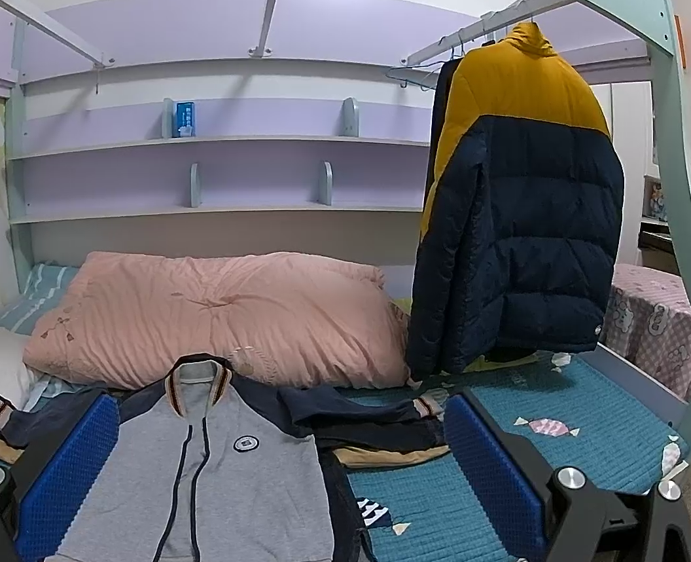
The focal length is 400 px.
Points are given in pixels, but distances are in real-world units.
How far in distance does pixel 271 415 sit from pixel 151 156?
98.5 centimetres

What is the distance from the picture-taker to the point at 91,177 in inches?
47.30

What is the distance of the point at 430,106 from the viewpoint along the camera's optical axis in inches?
59.22

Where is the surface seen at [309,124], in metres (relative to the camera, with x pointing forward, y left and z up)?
(1.381, 0.116, 0.565)

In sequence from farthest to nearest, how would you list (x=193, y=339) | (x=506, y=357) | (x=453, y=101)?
(x=506, y=357) > (x=193, y=339) > (x=453, y=101)

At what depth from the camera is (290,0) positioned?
1.221 meters

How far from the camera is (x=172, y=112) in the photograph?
3.887 ft

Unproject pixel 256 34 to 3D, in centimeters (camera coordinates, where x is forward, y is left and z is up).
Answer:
(121.7, 28.5, 88.0)

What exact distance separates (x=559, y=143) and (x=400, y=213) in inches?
31.12

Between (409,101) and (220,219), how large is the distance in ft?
2.855

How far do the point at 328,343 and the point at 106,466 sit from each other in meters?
0.541

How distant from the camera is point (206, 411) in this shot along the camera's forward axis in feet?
2.573

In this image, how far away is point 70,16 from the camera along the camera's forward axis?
3.225 feet

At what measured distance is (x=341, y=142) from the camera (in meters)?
1.385

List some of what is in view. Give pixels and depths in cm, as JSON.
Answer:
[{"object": "bed", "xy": [438, 515], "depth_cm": 60.4}]

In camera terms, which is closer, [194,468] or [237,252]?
[194,468]

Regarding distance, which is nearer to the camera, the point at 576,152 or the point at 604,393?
the point at 576,152

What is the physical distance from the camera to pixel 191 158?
1.278m
